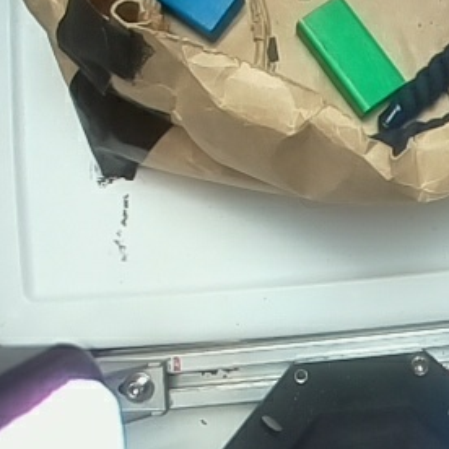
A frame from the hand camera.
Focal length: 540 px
Input: How long is the green block in reality (centimeters)? Leave out the unit.
Output: 6.5
Input: How wide is the green block, for grasping purposes (centimeters)? Leave out the unit.
Output: 3.4
Input: closer one? the green block / the paper basin
Output: paper basin
